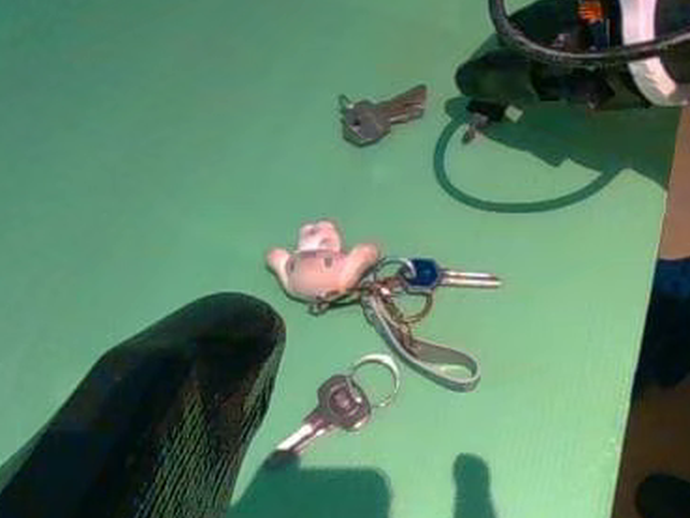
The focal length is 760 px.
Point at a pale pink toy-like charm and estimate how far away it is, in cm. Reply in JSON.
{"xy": [316, 272], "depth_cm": 33.6}
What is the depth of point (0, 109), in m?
0.409
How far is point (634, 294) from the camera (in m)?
0.352
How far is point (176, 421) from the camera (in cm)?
7.2
